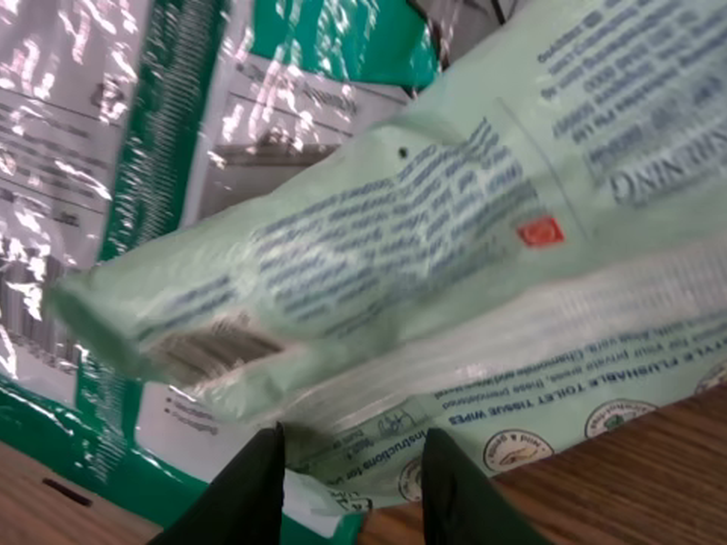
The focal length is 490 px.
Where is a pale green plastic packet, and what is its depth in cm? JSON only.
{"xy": [544, 259], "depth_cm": 7.6}
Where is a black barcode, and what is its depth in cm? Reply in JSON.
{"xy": [15, 271], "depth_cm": 13.1}
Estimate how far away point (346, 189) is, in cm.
8.0
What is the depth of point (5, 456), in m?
0.17
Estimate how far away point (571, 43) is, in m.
0.07
